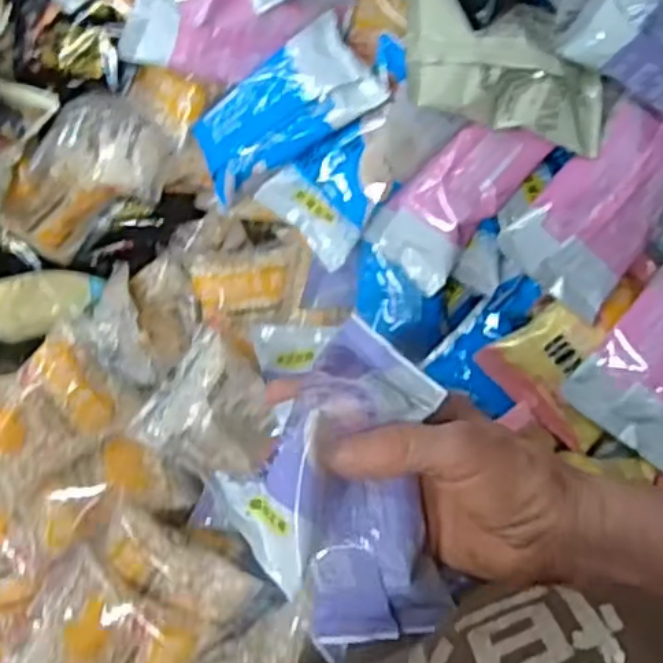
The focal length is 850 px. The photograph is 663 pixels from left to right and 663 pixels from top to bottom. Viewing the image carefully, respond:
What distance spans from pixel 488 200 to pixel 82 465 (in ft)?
0.997

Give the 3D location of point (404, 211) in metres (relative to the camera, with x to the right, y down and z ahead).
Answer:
(0.039, -0.067, 0.455)

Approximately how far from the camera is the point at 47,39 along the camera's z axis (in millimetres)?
479

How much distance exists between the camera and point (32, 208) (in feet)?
1.736

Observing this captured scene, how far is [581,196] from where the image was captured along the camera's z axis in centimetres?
44.1

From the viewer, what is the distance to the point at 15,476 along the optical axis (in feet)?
1.770

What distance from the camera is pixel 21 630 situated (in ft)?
1.800

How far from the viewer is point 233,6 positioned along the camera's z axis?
16.89 inches

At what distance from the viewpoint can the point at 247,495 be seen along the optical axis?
387 mm

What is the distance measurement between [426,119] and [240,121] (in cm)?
10.3

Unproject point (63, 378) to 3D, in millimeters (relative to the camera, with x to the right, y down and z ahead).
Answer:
(-165, 26, 528)

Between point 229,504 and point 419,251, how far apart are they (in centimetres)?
16.8

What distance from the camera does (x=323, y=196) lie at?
0.461 meters

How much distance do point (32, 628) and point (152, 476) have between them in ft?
0.365

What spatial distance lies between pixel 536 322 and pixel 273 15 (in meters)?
0.223

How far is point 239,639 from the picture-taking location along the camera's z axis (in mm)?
531

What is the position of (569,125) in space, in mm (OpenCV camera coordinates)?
(122, -107, 425)

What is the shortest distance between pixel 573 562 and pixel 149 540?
0.263 m
